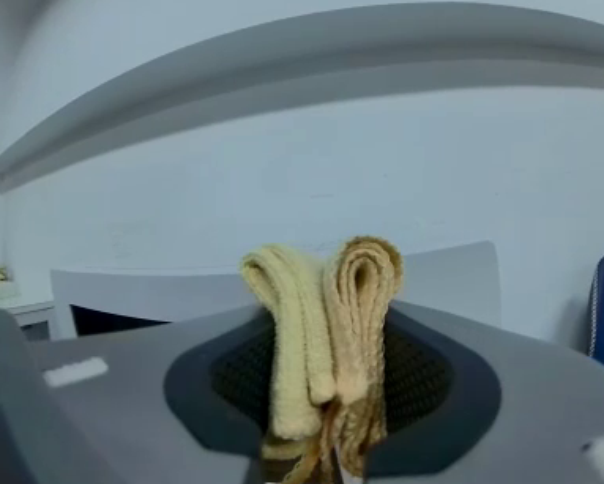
The range from the camera to the microwave seen at (456, 271) is 129 mm.
Measured from the camera, pixel (297, 93) is 562 mm away.
Pixel (186, 145) is at a depth of 650 mm.
